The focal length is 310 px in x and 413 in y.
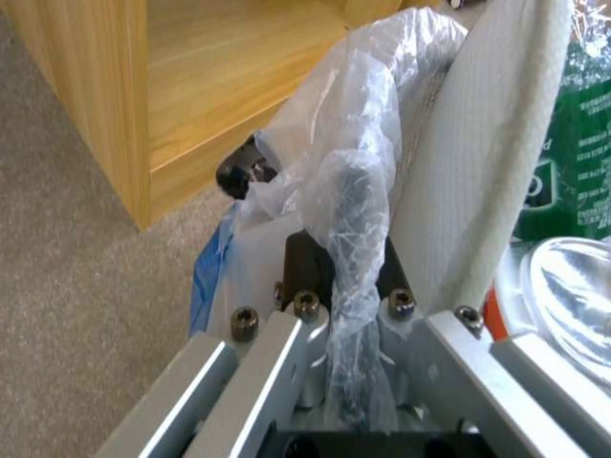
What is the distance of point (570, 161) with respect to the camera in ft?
0.508

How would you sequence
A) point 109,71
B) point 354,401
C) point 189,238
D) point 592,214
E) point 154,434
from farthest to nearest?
point 189,238 → point 109,71 → point 592,214 → point 354,401 → point 154,434

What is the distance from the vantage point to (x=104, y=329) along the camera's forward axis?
1.266ft

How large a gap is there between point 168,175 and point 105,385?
0.207 m

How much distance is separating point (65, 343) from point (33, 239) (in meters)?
0.120

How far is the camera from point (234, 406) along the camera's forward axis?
0.067m

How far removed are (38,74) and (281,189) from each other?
22.75 inches

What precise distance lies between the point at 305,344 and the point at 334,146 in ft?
0.212

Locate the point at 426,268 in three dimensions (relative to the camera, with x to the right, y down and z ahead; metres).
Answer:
(0.052, 0.013, 0.135)

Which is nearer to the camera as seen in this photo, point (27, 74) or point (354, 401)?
point (354, 401)

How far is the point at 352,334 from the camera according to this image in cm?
9.9

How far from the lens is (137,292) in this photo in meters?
0.417

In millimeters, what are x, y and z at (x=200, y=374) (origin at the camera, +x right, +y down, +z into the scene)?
(-26, 26, 75)

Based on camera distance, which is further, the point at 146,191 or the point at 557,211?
the point at 146,191

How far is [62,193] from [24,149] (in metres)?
0.077

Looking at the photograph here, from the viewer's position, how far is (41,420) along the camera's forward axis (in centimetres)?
32.8

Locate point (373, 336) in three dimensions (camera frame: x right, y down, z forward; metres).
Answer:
(0.022, 0.026, 0.100)

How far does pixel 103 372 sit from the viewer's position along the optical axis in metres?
0.366

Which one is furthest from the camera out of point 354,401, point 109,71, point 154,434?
point 109,71

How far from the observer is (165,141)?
41.6 cm

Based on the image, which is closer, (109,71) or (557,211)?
(557,211)

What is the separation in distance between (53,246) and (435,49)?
0.476m

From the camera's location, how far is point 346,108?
13.0 centimetres
